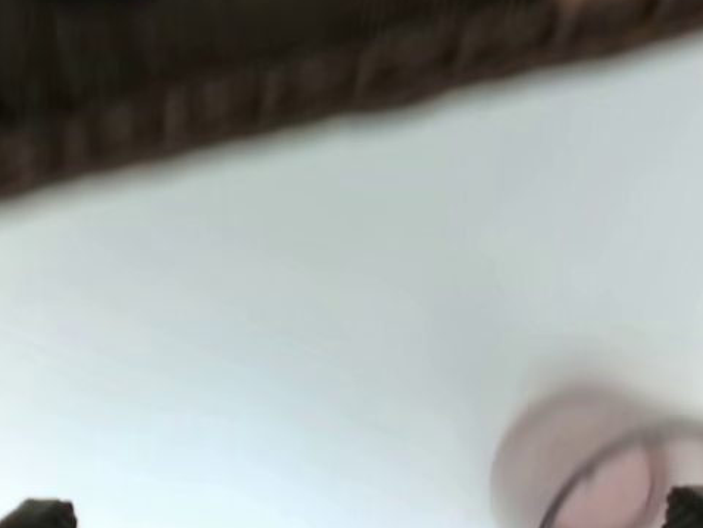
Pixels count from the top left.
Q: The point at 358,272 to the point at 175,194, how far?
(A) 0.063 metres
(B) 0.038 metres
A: (A) 0.063 metres
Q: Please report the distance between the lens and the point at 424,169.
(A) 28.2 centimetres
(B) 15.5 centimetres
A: (A) 28.2 centimetres
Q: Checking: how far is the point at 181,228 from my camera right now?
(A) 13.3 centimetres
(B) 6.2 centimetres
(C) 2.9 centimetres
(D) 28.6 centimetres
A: (D) 28.6 centimetres
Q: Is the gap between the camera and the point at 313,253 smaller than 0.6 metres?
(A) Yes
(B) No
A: (A) Yes
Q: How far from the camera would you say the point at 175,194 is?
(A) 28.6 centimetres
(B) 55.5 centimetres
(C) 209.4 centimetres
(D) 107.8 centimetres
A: (A) 28.6 centimetres
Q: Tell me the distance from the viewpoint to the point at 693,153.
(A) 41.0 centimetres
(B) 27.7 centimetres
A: (B) 27.7 centimetres
